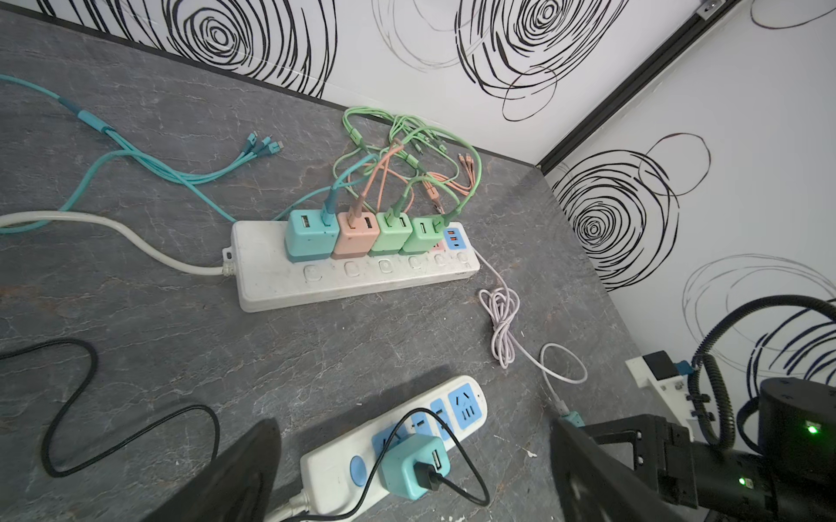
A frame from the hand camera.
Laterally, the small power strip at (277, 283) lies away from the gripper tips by 0.125 m to the left.
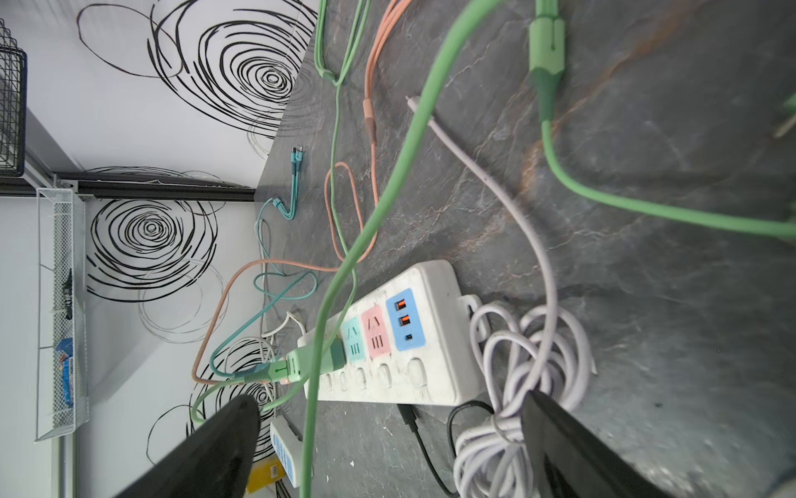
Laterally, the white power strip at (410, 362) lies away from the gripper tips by 0.012 m to the right.
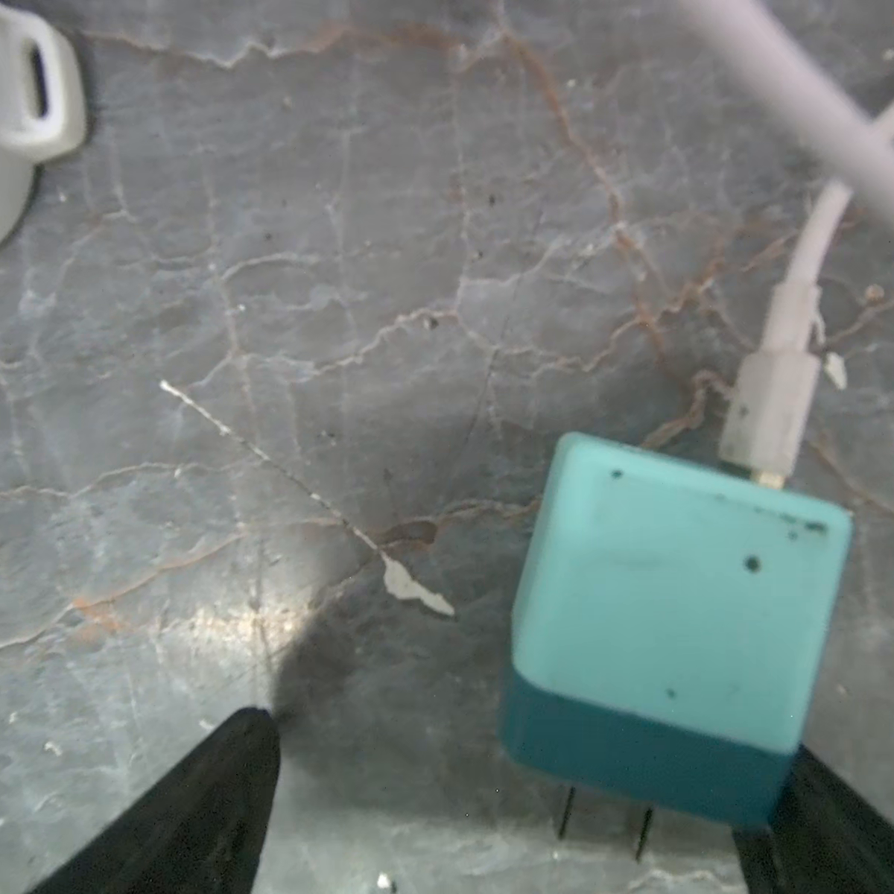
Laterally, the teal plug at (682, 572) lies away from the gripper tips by 0.026 m to the right.
